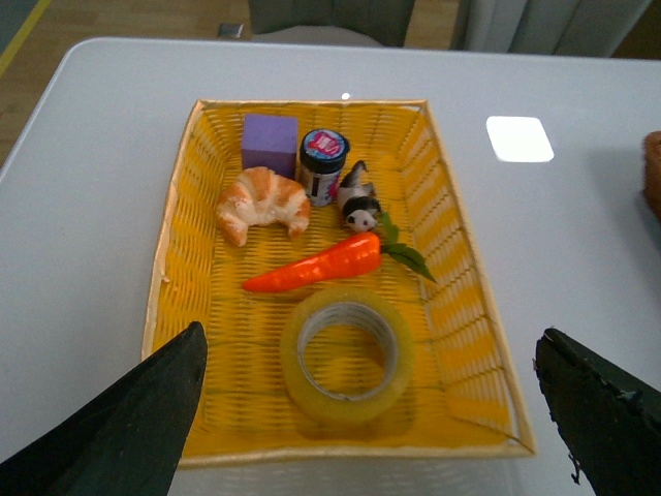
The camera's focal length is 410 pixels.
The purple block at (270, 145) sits 42.8 centimeters from the camera.
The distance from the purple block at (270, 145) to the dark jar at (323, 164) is 6.7 centimeters.
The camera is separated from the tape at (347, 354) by 38.2 centimeters.
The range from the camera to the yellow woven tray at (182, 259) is 37.3 centimeters.
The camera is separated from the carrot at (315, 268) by 39.6 centimeters.
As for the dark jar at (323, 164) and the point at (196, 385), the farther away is the dark jar at (323, 164).
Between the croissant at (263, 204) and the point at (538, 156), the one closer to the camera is the croissant at (263, 204).
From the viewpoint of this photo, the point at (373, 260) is 40.4 centimeters away.
